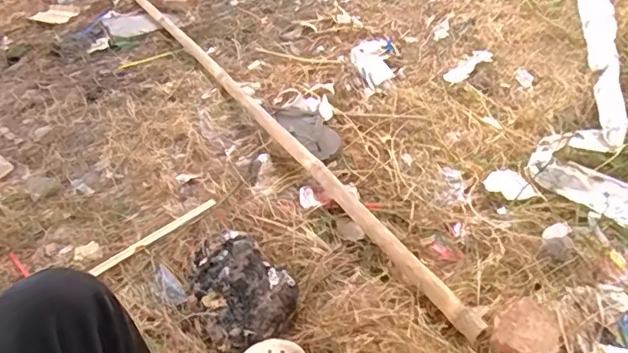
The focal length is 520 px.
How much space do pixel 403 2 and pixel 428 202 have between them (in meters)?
1.006

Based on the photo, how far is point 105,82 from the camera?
156.0 centimetres

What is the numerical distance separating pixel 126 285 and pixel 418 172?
26.90 inches

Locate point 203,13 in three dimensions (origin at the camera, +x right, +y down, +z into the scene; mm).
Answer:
(-419, -620, 1921)

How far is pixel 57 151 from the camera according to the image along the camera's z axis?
1.300 metres

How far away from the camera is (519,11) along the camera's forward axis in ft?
5.311

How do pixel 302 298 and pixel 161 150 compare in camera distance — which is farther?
pixel 161 150

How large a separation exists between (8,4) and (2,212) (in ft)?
4.943

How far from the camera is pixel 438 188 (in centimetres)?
117.9

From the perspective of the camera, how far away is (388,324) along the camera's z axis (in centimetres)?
92.3

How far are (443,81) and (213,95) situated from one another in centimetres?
65.7

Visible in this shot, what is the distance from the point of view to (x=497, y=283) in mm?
964

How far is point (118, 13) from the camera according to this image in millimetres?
1978

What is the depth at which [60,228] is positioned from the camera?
3.749ft

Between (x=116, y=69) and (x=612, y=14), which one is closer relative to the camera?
(x=612, y=14)

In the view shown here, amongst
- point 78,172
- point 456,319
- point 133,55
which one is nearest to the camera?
point 456,319

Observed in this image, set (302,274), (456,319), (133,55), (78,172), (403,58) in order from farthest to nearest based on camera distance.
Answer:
1. (133,55)
2. (403,58)
3. (78,172)
4. (302,274)
5. (456,319)

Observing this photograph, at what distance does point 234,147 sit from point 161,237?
340 mm

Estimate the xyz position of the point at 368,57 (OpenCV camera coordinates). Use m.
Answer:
(0.164, -0.362, 1.565)

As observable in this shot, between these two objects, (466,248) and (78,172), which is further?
(78,172)

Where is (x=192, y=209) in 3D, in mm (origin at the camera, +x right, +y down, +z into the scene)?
(-273, 73, 1160)

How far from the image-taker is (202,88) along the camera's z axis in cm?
152.3

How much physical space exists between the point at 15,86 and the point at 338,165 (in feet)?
3.457
